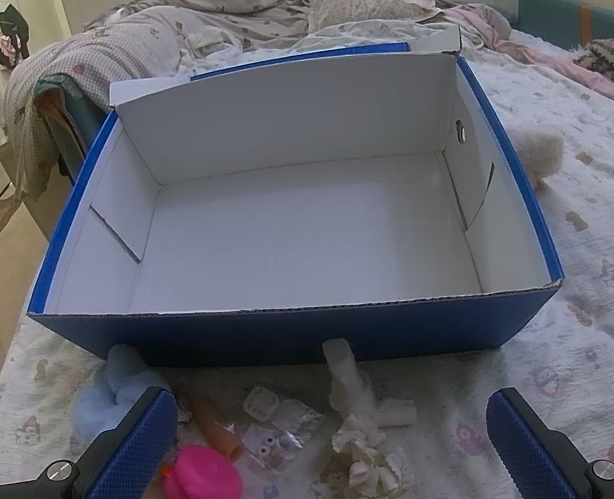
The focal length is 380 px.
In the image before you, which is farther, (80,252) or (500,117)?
(500,117)

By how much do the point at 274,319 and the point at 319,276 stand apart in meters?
0.132

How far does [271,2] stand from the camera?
1331 millimetres

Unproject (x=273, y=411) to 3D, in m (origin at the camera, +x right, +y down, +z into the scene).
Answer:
(-0.024, 0.109, 0.237)

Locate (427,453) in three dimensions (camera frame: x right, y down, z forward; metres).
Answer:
(0.075, 0.129, 0.204)

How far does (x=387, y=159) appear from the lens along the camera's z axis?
382mm

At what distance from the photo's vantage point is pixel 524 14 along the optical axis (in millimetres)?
1152

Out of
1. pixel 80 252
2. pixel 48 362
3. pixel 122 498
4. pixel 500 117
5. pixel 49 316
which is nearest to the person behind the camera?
pixel 122 498

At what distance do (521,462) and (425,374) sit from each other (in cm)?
17.9

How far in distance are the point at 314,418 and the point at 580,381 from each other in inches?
7.82

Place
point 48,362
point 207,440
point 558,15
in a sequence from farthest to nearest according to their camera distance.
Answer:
point 558,15, point 48,362, point 207,440

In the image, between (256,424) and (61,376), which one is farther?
(61,376)

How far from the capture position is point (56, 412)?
262mm

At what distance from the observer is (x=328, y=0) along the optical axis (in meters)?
1.062

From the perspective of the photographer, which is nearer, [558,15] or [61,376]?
[61,376]

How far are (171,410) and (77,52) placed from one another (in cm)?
71.1

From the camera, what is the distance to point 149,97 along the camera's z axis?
320 millimetres

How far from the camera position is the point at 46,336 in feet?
1.070

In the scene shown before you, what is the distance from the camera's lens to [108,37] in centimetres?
65.4

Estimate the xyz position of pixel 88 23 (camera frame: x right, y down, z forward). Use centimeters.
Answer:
(-75.6, -78.9, 95.3)

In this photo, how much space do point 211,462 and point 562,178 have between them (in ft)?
1.534

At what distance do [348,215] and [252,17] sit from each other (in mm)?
1370

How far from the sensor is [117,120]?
1.075 feet
